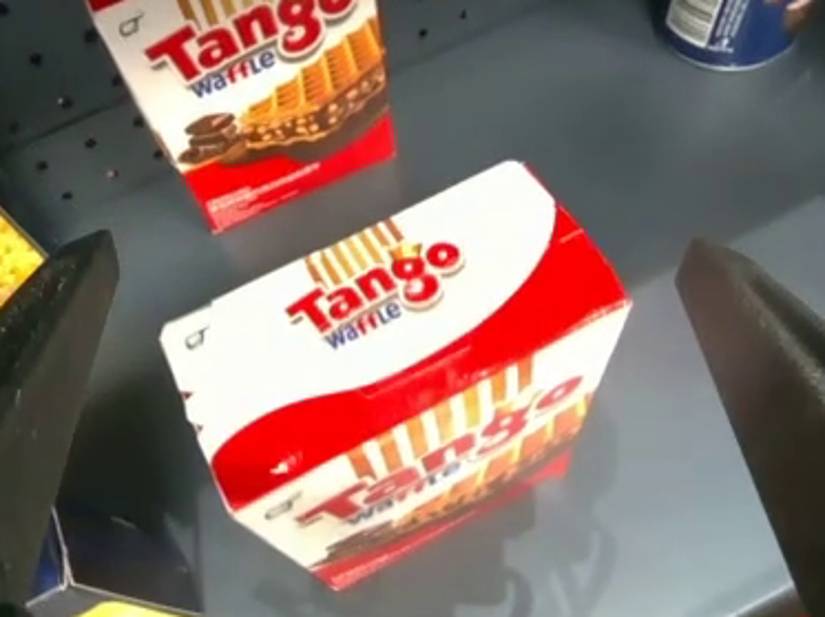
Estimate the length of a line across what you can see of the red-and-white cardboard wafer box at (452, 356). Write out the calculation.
Real span ≈ 9.6 cm
Edge pixels: (216, 475), (614, 276)
Span in the image = √((614 − 216)² + (475 − 276)²) = 445 px
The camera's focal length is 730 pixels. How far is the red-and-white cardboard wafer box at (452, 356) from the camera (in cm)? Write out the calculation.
Depth = focal length × real span / span in the image = 730 × 9.6 / 445 = 15.7 cm
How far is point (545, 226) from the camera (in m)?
0.168
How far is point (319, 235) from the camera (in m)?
0.343
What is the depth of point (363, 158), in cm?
35.2
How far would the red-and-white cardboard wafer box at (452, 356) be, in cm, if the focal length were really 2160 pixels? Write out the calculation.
Depth = focal length × real span / span in the image = 2160 × 9.6 / 445 = 46.6 cm
